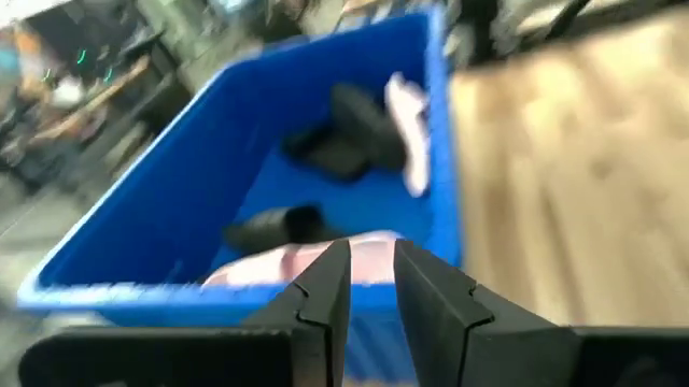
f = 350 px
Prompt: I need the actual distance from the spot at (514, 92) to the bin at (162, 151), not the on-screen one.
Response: Estimated: 62.7 cm.

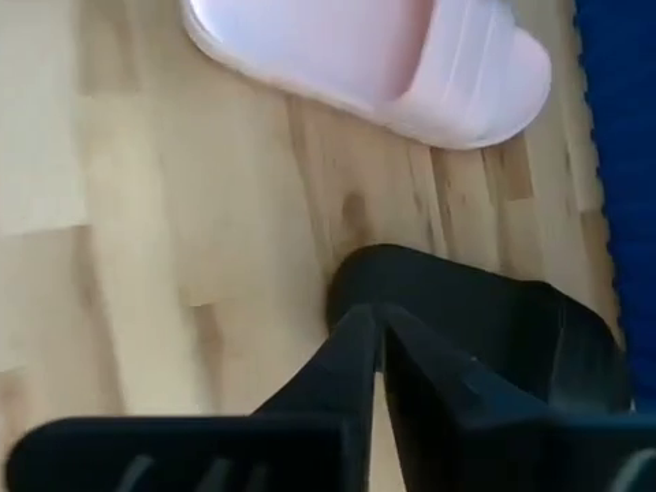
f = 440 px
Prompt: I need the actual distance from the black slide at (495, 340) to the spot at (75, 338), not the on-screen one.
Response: Estimated: 26.5 cm.

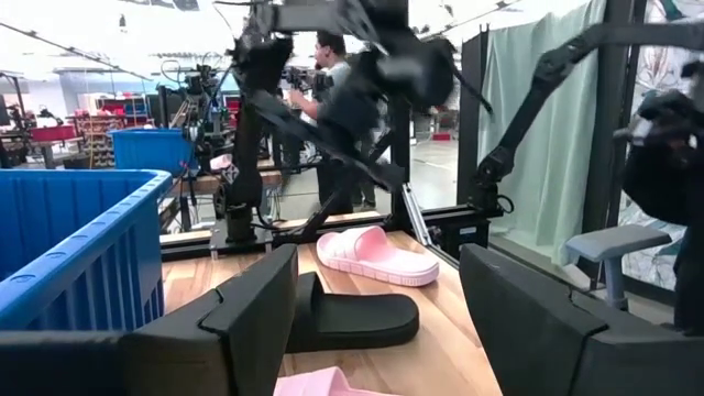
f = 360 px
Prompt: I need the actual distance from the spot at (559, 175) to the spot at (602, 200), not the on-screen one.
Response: Estimated: 34.1 cm.

